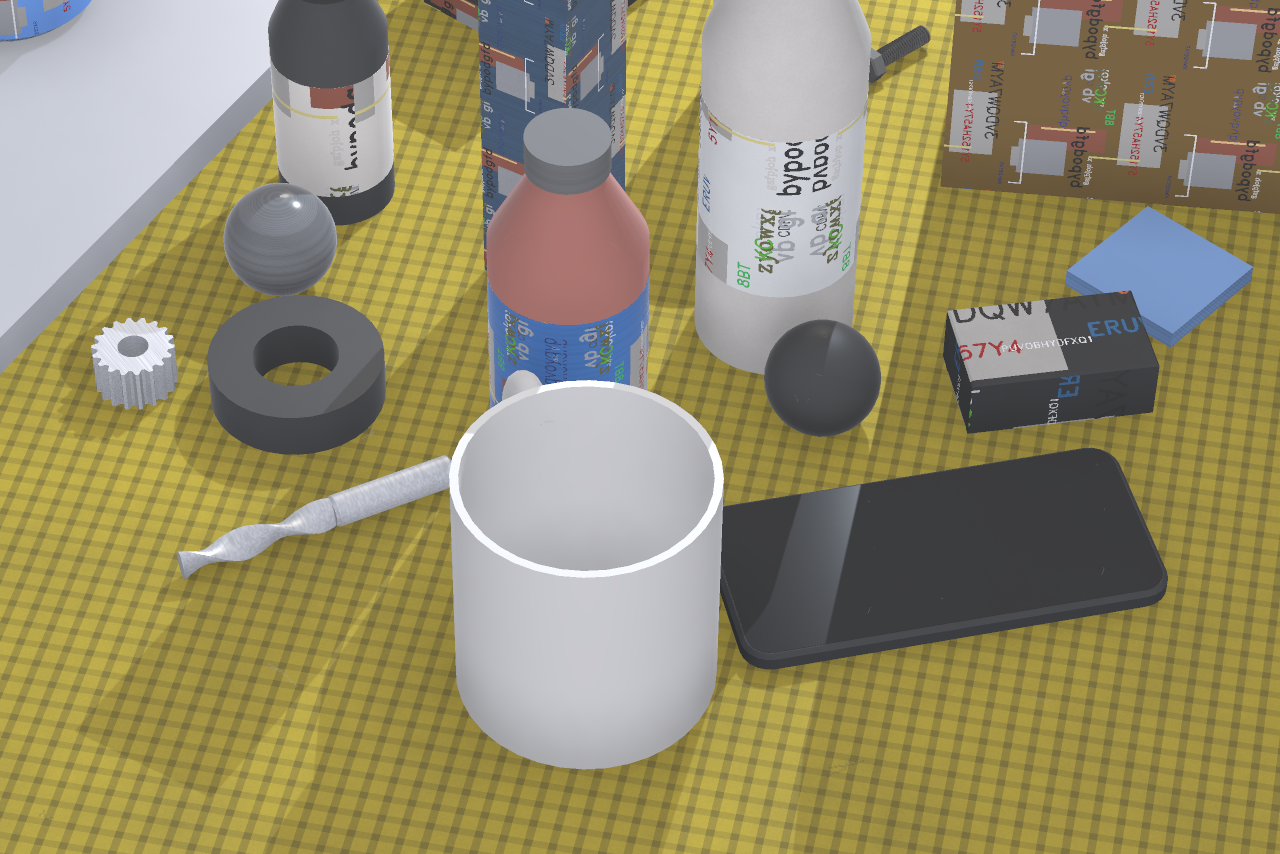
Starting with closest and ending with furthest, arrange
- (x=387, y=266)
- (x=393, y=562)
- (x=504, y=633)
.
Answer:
(x=504, y=633)
(x=393, y=562)
(x=387, y=266)

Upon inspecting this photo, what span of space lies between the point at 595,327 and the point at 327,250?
16.0cm

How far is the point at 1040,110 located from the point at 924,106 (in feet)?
0.260

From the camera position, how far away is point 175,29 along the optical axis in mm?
1579

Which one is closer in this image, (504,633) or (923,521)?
(504,633)

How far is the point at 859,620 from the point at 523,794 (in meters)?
0.137

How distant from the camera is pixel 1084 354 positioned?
1439 mm

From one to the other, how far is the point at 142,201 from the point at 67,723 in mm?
252

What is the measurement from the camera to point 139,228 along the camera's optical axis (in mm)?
1517

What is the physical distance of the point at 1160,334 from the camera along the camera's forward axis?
147.9 cm

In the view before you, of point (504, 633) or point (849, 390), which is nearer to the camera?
point (504, 633)

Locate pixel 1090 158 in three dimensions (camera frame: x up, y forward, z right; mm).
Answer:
(104, 1522, 175)

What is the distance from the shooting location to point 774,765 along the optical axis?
133.3cm

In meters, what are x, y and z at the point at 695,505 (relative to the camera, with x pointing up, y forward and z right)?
(-0.027, 1.335, 0.019)

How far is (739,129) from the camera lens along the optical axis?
4.550 feet

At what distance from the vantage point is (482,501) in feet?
4.383

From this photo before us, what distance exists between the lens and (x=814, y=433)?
1.429m
